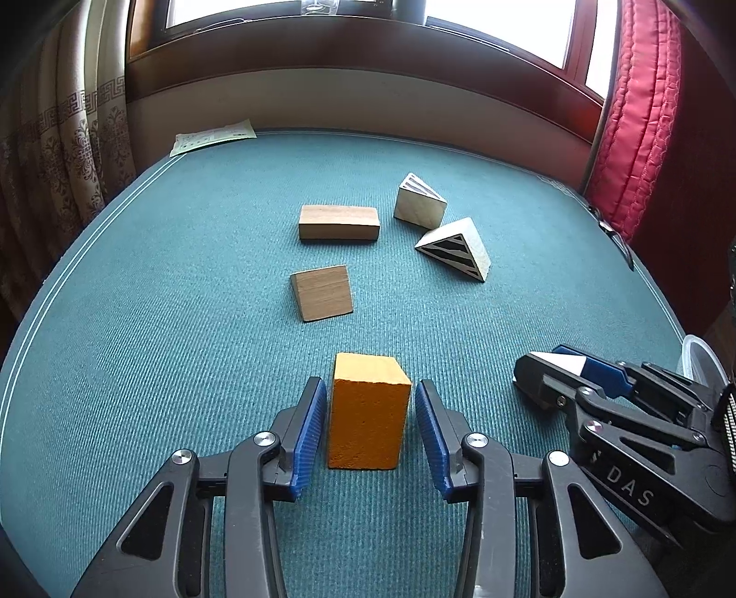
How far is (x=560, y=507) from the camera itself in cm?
4.4

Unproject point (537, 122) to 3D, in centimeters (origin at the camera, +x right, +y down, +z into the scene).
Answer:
(35.2, -39.2, 41.1)

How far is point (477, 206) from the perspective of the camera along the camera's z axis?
283 millimetres

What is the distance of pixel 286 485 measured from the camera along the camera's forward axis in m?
0.064

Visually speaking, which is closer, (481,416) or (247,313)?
(481,416)

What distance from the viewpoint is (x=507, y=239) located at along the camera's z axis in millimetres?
244

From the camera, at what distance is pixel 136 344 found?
0.408 feet

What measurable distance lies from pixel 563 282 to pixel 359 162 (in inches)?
10.60

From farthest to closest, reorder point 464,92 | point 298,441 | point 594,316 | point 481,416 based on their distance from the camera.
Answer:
point 464,92
point 594,316
point 481,416
point 298,441

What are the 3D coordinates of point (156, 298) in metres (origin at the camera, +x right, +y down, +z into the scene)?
(-0.140, -0.008, 0.148)

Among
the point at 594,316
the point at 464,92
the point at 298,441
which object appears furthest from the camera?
the point at 464,92

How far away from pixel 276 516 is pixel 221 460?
41 mm

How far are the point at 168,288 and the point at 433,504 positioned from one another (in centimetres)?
19.8

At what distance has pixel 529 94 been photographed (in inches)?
14.62

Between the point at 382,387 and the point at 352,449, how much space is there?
3.0 centimetres

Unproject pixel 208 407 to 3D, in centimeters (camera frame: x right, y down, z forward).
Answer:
(-7.5, 4.6, 11.2)

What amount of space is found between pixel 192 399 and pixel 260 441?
0.064 metres

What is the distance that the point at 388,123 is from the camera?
0.438 m

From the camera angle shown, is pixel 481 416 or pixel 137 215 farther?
pixel 137 215

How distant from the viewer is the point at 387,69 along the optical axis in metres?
0.365

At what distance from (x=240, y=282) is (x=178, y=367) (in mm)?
68

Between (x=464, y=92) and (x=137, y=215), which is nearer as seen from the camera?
(x=137, y=215)

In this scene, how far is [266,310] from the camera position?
0.508 ft
